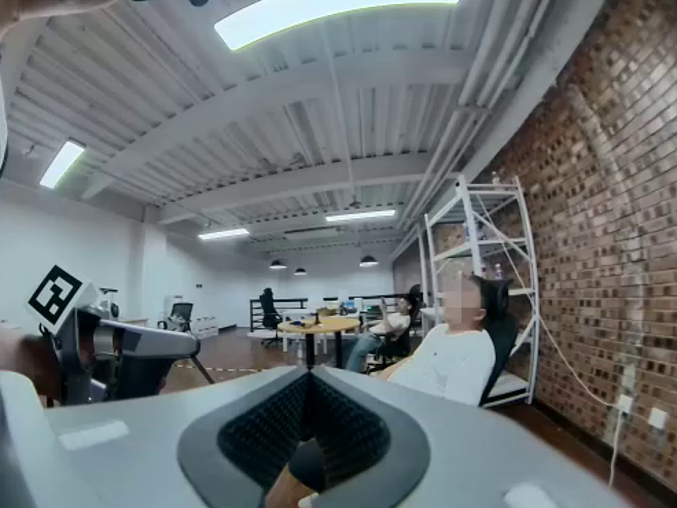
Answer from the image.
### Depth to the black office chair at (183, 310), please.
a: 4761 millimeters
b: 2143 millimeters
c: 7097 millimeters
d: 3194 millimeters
d

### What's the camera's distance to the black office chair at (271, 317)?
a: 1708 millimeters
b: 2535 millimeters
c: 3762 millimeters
c

